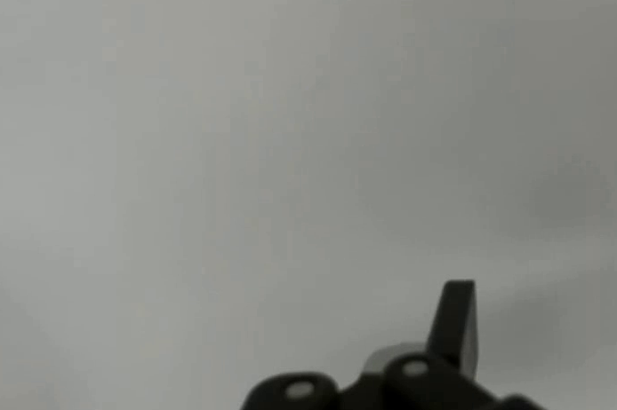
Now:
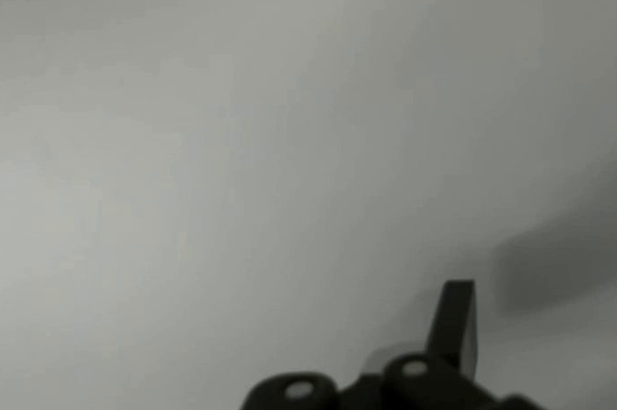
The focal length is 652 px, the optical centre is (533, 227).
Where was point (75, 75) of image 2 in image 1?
out of view
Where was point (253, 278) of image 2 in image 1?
[397, 82]
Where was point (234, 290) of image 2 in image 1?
[378, 89]
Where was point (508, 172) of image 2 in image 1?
[613, 32]
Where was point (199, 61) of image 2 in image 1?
out of view
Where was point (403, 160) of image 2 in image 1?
[538, 7]
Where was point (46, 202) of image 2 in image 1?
out of view
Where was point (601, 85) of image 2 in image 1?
out of view
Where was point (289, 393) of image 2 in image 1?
on the gripper
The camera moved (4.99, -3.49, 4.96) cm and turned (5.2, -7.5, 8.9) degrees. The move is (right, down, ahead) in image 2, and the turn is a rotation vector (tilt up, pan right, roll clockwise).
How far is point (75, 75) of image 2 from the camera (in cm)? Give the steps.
In image 1: out of view, so can't triangulate
Estimated depth ~ 14.4 cm
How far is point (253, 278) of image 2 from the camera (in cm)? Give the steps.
In image 1: (397, 82)
Lens distortion: small
Corrected for the turn = (397, 82) rotated by (-5.2, 7.5, -8.9) degrees = (470, 161)
Parallax in x = 470 - 253 = 217 px
Pixels from centre = 470 - 533 = -63 px
Depth = (focal length * move right - pixels from centre * move ahead) / parallax = (652 * 4.99 - (-63) * 4.96) / 217 = (3253.48 - (-312.48)) / 217 = 3565.96 / 217 = 16.4 cm
